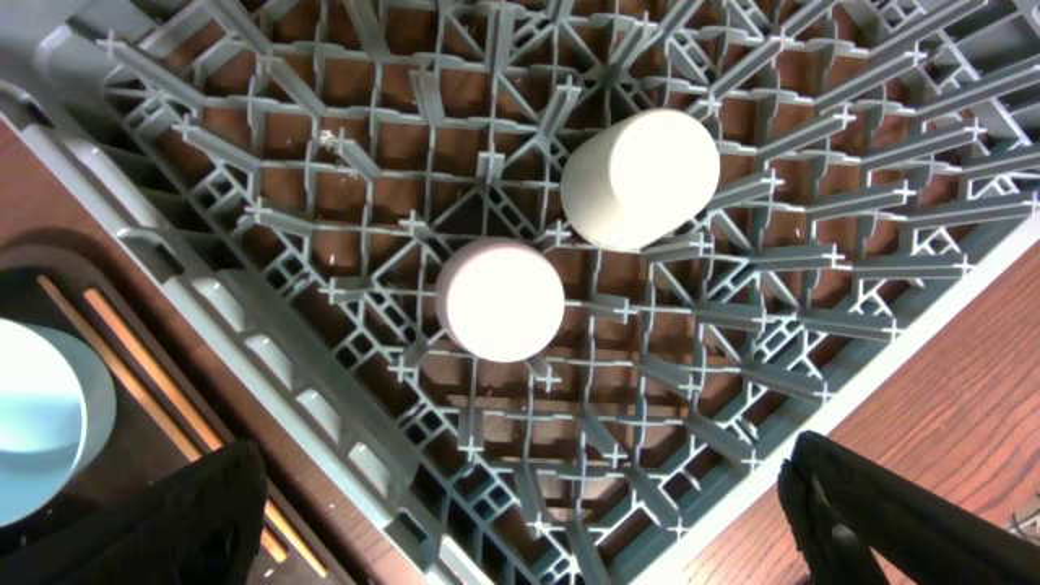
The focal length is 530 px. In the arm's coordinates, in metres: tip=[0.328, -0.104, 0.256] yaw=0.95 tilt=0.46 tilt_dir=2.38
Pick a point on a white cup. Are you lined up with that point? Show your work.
White cup: at (641, 173)
Spot straight below the gripper: (489, 353)
Error right in the picture ≈ 0.071 m
Error up in the picture ≈ 0.097 m
Picture right, in the arm's axes = (cos(yaw), sin(yaw)) = (cos(0.95), sin(0.95)) = (0.582, 0.813)
Picture up, in the arm's axes = (-sin(yaw), cos(yaw)) = (-0.813, 0.582)
Move = error right × picture right + error up × picture up = 0.071 × (0.582, 0.813) + 0.097 × (-0.813, 0.582) = (-0.038, 0.114) m
New position = tip + move = (0.328, -0.104) + (-0.038, 0.114) = (0.290, 0.010) m
Length of the move = √((-0.038)² + 0.114²) = 0.120 m
Lined up (within 0.02 m)? 0.120 ≥ 0.02, so no
